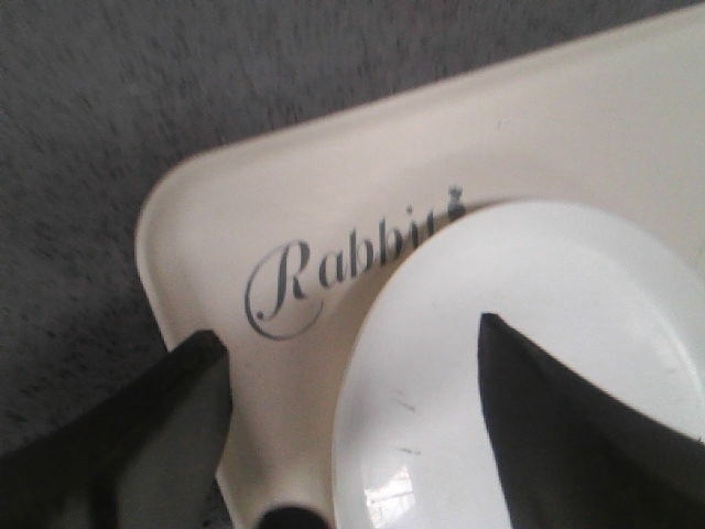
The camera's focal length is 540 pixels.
**Question:** How far apart are the spot at pixel (362, 298) and the spot at pixel (577, 441) in real space, point to point? Round it.
**Answer:** approximately 13 centimetres

**Question:** depth check: the spot at pixel (616, 25) beyond the spot at pixel (329, 472)?
**Answer:** yep

**Question:** Where along the depth axis is the spot at pixel (314, 509), counting from the camera? Round it.
**Answer:** approximately 18 centimetres

**Question:** Guess how far the spot at pixel (234, 165) is from the lens. Round it.
**Answer:** approximately 20 centimetres

